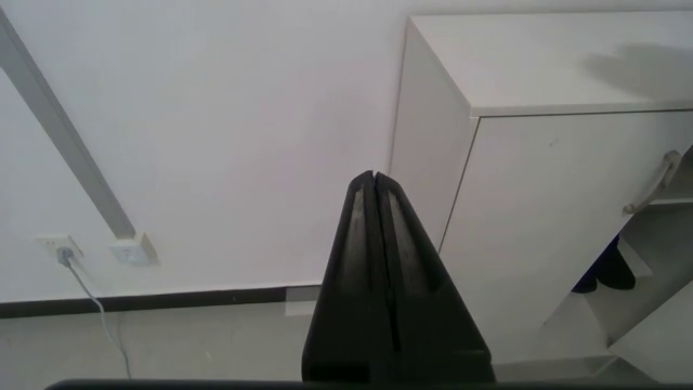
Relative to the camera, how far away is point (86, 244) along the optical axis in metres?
0.789

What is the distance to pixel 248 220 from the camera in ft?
2.557

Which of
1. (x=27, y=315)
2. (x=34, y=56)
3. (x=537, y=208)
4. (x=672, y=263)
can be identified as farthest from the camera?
(x=27, y=315)

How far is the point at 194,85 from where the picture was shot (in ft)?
1.827

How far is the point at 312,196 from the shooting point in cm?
74.3

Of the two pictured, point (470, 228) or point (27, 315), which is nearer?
point (470, 228)

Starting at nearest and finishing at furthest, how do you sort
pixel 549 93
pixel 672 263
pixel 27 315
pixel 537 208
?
1. pixel 549 93
2. pixel 537 208
3. pixel 672 263
4. pixel 27 315

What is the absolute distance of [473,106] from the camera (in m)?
0.307

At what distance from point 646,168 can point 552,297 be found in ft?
0.918

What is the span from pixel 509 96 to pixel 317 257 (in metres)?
0.660

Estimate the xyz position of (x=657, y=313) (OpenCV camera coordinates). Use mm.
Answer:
(589, 215, 667)

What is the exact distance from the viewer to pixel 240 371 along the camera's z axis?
0.881 meters

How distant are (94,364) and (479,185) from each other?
40.10 inches

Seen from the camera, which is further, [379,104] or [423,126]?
[379,104]

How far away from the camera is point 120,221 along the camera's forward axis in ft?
2.410

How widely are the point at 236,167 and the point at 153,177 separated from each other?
0.160 meters

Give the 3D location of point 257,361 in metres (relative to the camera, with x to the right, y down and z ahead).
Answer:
(-0.221, 0.407, 0.897)

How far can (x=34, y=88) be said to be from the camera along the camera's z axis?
20.73 inches

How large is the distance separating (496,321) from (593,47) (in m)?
0.445

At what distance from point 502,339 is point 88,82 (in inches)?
33.35

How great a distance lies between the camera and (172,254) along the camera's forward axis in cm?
83.8

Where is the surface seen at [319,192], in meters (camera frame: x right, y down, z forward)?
(-0.052, -0.015, 0.738)

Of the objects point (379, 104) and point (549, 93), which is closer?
point (549, 93)
